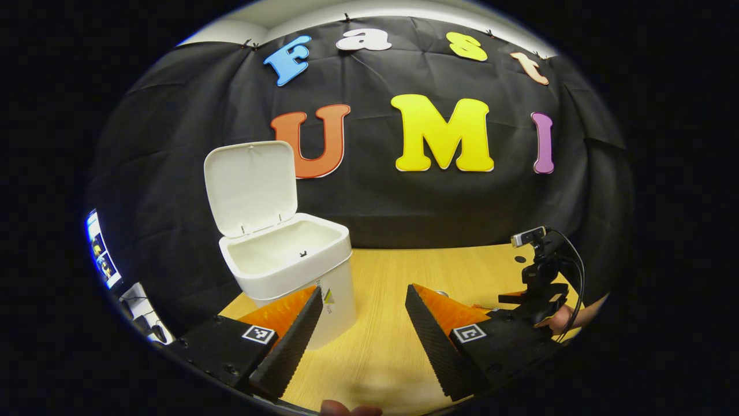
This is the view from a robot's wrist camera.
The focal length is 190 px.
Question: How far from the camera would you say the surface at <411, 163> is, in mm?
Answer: The camera is 566 mm from the surface at <411, 163>.

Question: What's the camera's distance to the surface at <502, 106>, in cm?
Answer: 42.6 cm or so.

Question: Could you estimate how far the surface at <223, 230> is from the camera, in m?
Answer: 0.275 m, roughly.

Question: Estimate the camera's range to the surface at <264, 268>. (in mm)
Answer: I'd estimate 351 mm.

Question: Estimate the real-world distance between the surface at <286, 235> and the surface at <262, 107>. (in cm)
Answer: Around 64.4 cm.

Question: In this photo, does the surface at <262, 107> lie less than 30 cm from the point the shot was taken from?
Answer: No.

